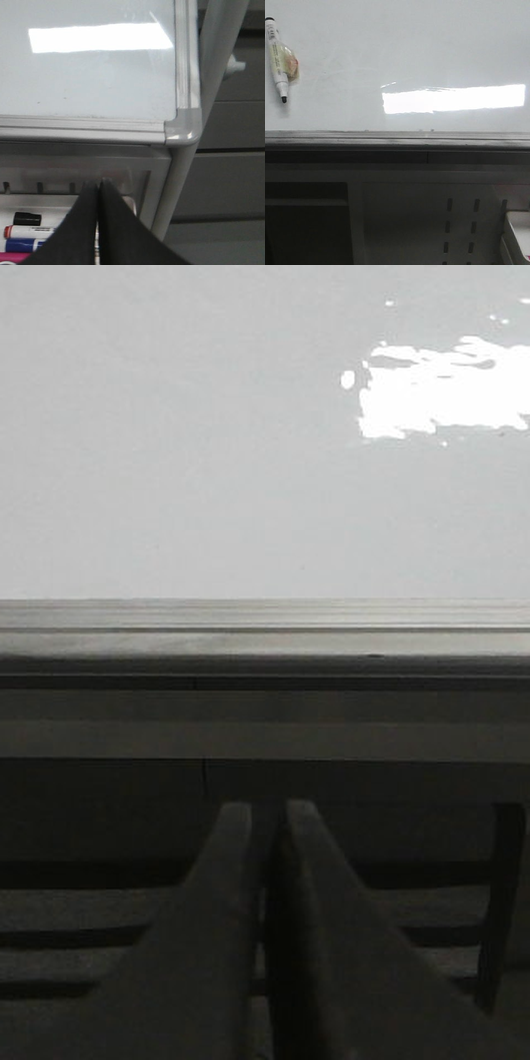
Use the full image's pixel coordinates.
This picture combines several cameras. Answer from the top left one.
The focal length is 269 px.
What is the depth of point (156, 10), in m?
0.249
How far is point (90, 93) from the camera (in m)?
0.233
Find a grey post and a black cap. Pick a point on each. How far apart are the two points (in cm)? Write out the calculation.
Grey post: pixel (209, 82), depth: about 23.4 cm
Black cap: pixel (26, 218), depth: about 32.7 cm
Gap across the image: about 23.6 cm
Depth gap = 32.7 - 23.4 = 9.3 cm
Distance = sqrt(gap across the image^2 + depth gap^2) = sqrt(23.6^2 + 9.3^2) = 25.4 cm
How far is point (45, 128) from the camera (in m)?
0.222
